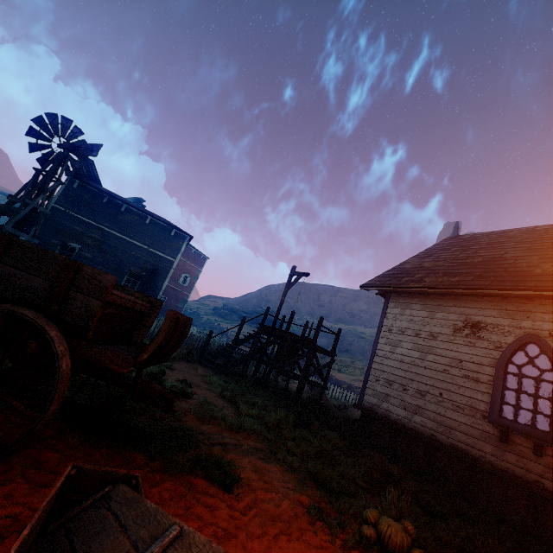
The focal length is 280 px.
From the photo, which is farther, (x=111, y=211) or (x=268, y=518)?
(x=111, y=211)

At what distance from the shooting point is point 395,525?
3.04 metres

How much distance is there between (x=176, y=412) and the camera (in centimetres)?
476

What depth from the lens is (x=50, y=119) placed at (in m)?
12.8

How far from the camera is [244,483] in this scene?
10.8 feet

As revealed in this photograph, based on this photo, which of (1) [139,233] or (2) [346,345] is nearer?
(1) [139,233]

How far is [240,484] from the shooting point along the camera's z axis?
3.23 metres

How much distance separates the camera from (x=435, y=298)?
860cm

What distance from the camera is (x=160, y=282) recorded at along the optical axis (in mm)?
19125

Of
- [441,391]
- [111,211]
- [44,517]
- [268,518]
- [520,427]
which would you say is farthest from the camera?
[111,211]

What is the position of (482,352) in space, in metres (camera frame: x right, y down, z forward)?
(5.26, 1.95, 7.06)

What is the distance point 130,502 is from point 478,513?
684 centimetres

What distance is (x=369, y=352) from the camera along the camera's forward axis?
46.3 meters

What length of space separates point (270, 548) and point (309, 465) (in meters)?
2.42

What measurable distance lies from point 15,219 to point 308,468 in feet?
47.6

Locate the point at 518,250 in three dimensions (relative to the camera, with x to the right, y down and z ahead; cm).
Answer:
(820, -90, 939)

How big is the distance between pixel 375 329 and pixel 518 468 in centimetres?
6024

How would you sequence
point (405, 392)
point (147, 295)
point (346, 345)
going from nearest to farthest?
1. point (147, 295)
2. point (405, 392)
3. point (346, 345)

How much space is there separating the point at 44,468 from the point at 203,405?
3.63m

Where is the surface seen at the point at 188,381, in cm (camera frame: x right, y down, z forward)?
(-242, 289, 762)

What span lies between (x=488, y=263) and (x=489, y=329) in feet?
9.07

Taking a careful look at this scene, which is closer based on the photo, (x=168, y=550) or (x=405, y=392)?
(x=168, y=550)

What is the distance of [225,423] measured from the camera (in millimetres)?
5191
